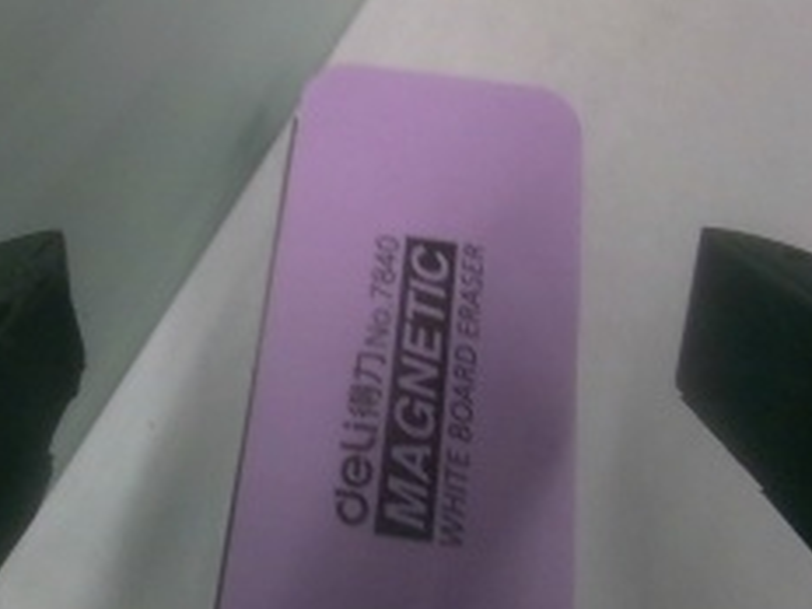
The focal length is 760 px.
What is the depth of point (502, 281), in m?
0.13
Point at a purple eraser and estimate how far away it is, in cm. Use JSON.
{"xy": [400, 540], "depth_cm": 11.2}
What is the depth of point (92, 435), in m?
0.14
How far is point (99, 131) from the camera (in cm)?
12.2
